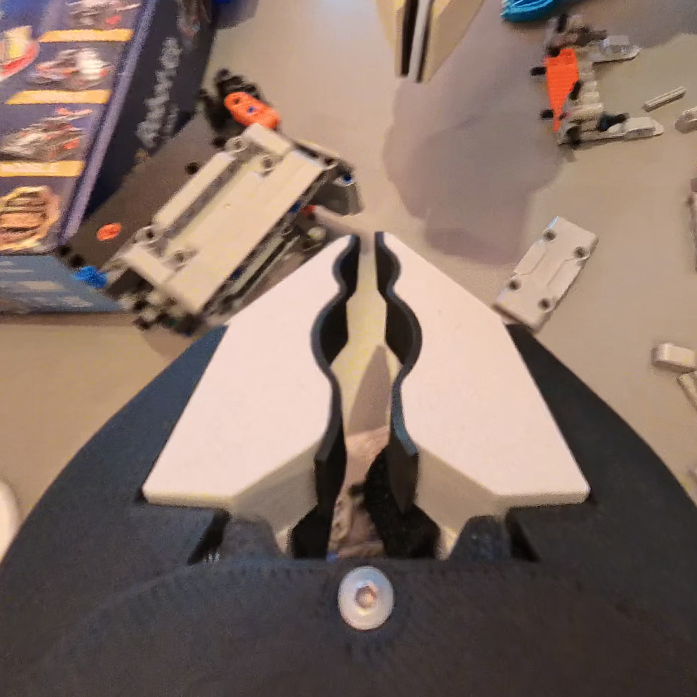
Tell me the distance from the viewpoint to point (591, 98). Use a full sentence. From where the picture was taken, point (591, 98) is about 22.1 cm away.
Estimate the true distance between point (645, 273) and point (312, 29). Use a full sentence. Measured in 3D, the distance from point (645, 273) to point (312, 29) is 25.4 cm.
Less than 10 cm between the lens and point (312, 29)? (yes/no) No.
